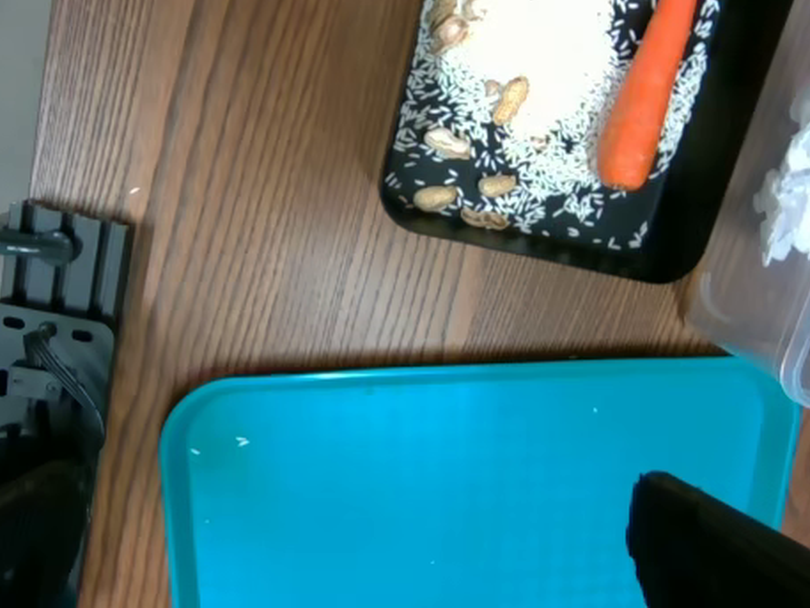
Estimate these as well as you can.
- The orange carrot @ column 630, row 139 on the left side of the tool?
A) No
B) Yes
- A)
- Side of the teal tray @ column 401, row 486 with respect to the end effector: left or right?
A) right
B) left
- A)
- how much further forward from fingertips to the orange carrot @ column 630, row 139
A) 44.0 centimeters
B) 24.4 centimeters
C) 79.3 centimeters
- B)
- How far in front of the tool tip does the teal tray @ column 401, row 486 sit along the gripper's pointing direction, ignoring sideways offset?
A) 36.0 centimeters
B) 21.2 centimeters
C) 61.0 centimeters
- B)
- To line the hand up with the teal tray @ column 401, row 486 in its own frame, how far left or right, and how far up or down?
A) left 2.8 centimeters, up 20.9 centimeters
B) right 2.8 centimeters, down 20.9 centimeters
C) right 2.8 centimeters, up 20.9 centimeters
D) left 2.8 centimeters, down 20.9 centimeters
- B)
